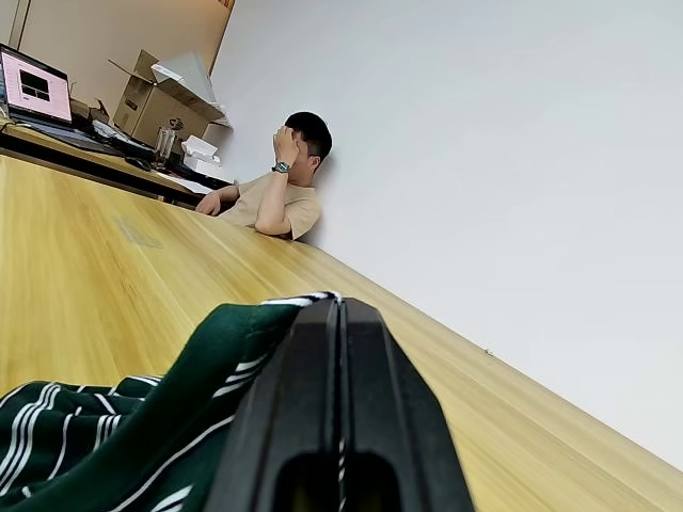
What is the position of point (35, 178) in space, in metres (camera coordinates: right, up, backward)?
(-0.579, 0.184, -0.605)

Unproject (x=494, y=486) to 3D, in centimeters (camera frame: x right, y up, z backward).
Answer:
(14.8, -20.6, -31.6)

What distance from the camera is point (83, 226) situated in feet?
1.621

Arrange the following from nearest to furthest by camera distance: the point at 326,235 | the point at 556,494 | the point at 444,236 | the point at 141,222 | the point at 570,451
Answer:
the point at 556,494
the point at 570,451
the point at 141,222
the point at 444,236
the point at 326,235

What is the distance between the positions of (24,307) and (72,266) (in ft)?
0.358

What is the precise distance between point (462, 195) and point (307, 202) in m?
0.509

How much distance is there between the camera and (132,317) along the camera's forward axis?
336mm

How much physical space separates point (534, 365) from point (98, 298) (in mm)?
773

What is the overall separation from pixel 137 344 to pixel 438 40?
108.9 centimetres

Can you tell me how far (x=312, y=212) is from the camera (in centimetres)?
109.4

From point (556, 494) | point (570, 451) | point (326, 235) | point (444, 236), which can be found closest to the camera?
point (556, 494)

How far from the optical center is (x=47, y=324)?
0.275m

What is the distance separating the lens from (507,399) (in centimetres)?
54.1

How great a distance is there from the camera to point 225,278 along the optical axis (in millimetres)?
538

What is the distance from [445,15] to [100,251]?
107.2cm

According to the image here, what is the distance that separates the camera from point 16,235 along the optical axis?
15.26 inches

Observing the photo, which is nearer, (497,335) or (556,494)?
(556,494)

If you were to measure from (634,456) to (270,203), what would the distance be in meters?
1.009

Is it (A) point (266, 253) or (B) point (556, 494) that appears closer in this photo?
(B) point (556, 494)

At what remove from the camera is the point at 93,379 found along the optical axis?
242 mm

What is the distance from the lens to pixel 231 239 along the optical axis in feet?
2.536

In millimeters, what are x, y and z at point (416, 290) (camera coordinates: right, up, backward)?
(205, -41, -895)

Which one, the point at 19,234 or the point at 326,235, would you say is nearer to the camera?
the point at 19,234
